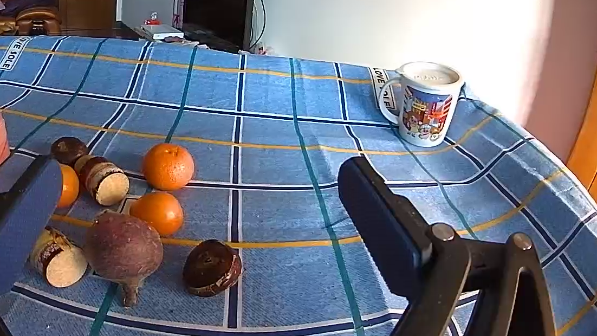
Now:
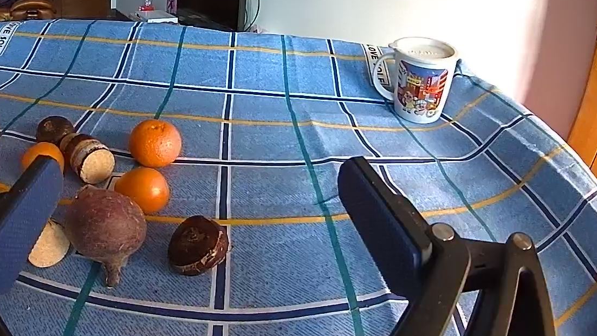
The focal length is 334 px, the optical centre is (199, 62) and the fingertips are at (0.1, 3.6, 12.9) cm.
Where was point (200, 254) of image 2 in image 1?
[215, 277]
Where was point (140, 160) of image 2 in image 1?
[154, 183]
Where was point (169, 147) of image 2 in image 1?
[183, 171]
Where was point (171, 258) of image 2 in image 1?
[186, 280]
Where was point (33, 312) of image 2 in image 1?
[53, 331]
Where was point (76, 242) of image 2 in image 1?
[94, 264]
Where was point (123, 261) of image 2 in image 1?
[140, 282]
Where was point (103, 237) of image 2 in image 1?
[123, 261]
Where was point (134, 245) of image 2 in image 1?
[151, 268]
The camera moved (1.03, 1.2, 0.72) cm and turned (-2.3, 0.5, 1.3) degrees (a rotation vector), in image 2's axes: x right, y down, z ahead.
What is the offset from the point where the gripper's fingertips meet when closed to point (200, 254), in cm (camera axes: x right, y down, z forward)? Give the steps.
In image 1: (215, 277)
Lens distortion: too large to triangulate
Estimated depth ≈ 16.6 cm
Right of the camera ≈ 0.0 cm
Down from the camera ≈ 10.9 cm
From the fingertips = (right, down, depth) - fingertips = (0.0, 10.9, 16.6) - (0.1, 3.6, 12.9) = (-0.1, 7.3, 3.7) cm
Between the fingers? no
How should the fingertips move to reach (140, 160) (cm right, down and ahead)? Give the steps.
In image 1: (154, 183)
Lens distortion: small
Corrected for the turn = (154, 183) rotated by (2.3, -0.5, -1.3) degrees = (154, 169)
Shift in x = 154 - 140 = 14 px
Pixels from centre = 154 - 199 = -45 px
Depth = (focal length * move right - pixels from centre * move ahead) / shift = (334 * 1.03 - (-45) * 0.72) / 14 = (344.02 - (-32.4)) / 14 = 376.42 / 14 = 26.9 cm
Right of the camera ≈ -5.0 cm
Down from the camera ≈ 8.3 cm
From the fingertips = (right, down, depth) - fingertips = (-5.0, 8.3, 26.9) - (0.1, 3.6, 12.9) = (-5.1, 4.7, 14.0) cm
Between the fingers? no
